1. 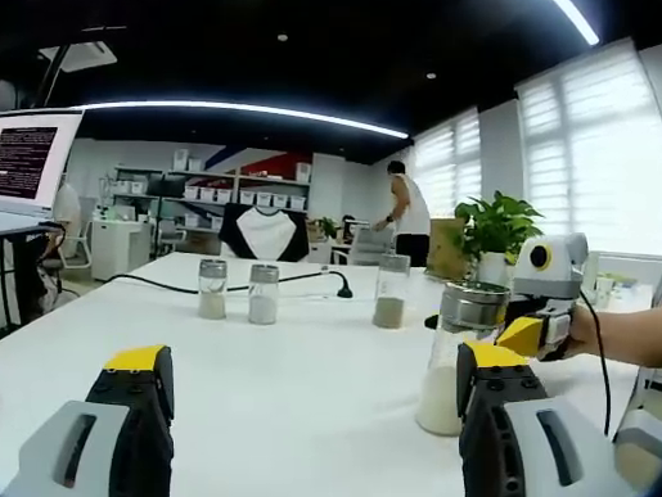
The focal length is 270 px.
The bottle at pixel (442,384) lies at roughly six inches from the camera.
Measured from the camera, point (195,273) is twenty-six inches away.
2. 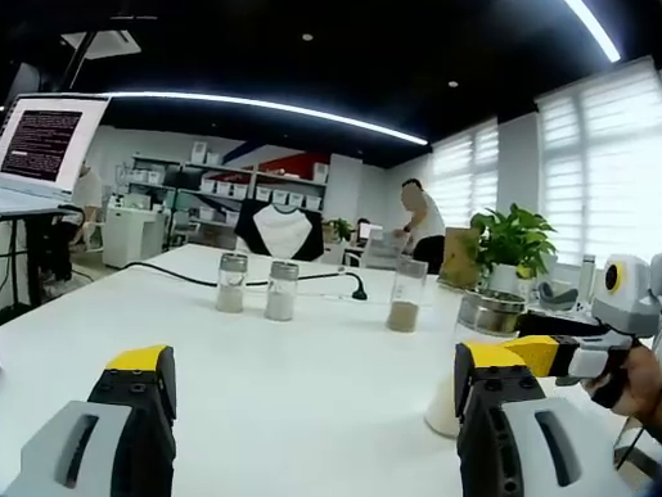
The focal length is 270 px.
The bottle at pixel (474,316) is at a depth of seven inches.
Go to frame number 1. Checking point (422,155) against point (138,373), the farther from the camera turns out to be point (422,155).
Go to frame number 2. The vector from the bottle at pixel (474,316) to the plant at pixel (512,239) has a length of thirty-four inches.
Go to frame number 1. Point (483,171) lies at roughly one hundred six inches from the camera.
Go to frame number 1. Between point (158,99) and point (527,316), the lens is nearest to point (527,316).
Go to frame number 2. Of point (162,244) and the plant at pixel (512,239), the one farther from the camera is point (162,244).
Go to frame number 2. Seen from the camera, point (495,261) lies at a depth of thirty-five inches.
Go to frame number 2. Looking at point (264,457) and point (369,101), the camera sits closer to point (264,457).
